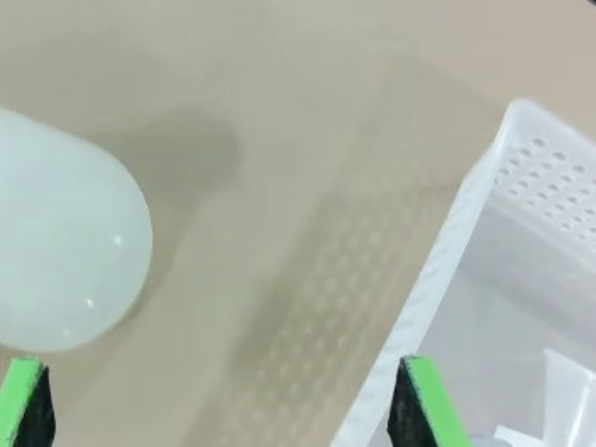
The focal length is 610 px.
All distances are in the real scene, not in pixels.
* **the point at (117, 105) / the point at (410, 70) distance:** 16 cm
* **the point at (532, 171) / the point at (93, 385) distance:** 24 cm
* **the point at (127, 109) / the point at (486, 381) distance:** 23 cm
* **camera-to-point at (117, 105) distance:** 31 cm
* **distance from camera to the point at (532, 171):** 28 cm
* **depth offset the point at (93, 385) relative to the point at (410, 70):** -5 cm
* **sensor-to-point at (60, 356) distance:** 28 cm
